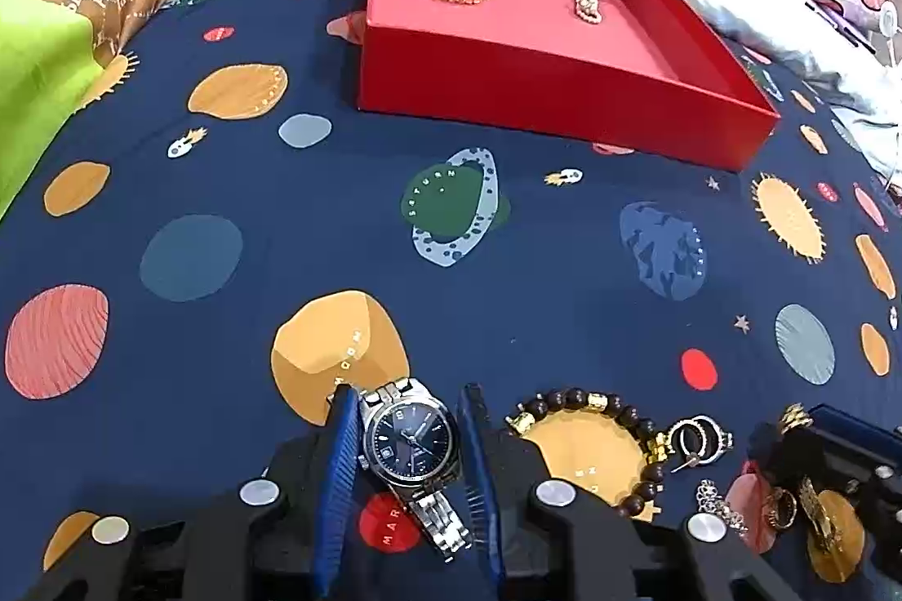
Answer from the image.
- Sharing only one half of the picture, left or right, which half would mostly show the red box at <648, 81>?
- right
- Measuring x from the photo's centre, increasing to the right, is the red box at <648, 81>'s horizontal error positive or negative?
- positive
